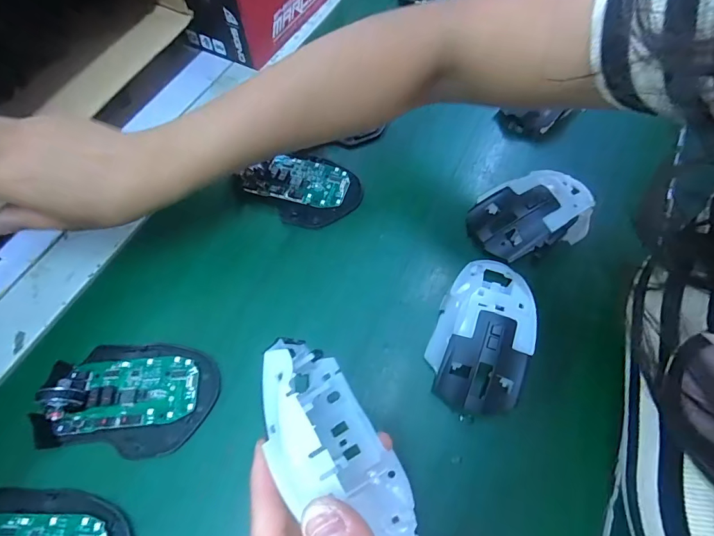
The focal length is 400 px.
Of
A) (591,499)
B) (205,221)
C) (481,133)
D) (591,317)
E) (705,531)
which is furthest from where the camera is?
(481,133)

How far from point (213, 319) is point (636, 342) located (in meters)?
0.291

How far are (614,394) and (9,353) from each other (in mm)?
445

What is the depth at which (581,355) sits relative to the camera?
0.305 metres

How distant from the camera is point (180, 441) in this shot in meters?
0.268

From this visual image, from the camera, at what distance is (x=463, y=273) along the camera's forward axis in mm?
308

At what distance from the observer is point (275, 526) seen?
0.549ft

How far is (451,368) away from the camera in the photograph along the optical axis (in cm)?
27.6

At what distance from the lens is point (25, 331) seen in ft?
1.002

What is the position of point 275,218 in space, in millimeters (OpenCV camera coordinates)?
(-71, -43, 350)

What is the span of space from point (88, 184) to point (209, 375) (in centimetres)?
15.1

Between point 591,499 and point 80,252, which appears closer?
point 591,499

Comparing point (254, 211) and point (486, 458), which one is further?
point (254, 211)

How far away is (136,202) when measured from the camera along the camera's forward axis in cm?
27.6

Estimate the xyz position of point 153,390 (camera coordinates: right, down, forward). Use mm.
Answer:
(-141, 85, 278)

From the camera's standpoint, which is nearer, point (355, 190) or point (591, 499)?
point (591, 499)

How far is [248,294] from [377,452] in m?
0.180

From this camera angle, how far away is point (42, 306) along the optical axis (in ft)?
1.034

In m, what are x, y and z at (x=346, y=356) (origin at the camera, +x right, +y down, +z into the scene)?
(-0.009, 0.071, 0.322)

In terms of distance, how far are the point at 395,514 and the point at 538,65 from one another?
280 mm

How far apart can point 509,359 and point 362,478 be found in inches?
4.99

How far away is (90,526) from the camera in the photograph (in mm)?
241

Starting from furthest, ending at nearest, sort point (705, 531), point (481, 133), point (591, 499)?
point (481, 133), point (591, 499), point (705, 531)
